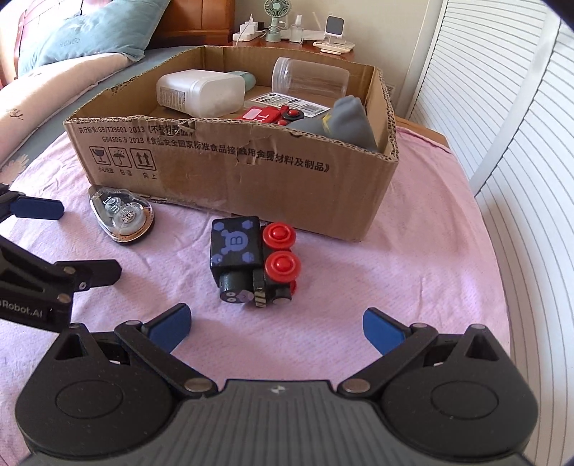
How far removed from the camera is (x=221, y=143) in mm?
143

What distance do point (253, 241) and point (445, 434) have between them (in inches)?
5.19

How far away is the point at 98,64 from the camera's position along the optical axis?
55.3cm

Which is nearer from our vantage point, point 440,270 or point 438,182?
point 440,270

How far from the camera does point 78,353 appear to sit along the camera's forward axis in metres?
0.068

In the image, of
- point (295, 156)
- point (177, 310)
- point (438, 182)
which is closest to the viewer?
point (177, 310)

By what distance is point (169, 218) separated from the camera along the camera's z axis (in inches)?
7.59

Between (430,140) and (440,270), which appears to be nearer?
(440,270)

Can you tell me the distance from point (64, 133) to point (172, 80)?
0.212 metres

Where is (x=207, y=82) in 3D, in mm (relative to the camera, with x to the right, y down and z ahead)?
(-66, -153, 211)

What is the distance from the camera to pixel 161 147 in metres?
0.155

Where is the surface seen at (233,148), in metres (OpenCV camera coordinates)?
(-0.026, -0.055, 0.144)

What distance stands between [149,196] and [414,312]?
219mm

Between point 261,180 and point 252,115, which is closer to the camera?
point 261,180

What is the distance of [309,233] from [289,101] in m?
0.172

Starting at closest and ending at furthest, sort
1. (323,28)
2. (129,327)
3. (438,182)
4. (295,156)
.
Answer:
(129,327)
(295,156)
(438,182)
(323,28)

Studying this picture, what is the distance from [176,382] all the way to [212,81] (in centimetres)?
25.0

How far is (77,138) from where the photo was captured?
15.8 centimetres

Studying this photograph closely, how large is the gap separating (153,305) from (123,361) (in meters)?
0.079

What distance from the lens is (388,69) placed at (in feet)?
3.153

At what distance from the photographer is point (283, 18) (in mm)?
776

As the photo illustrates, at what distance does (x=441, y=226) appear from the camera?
0.209 metres

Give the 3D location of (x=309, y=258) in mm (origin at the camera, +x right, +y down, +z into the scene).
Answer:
(21, 9, 179)
